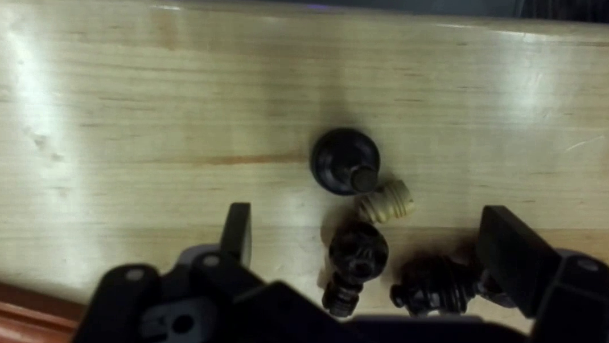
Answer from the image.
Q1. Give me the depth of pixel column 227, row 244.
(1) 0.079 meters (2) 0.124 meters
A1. 2

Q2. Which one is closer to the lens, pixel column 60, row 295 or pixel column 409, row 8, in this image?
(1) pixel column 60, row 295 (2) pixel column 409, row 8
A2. 1

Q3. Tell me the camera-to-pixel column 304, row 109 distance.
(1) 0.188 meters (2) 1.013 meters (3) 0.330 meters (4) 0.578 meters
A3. 1

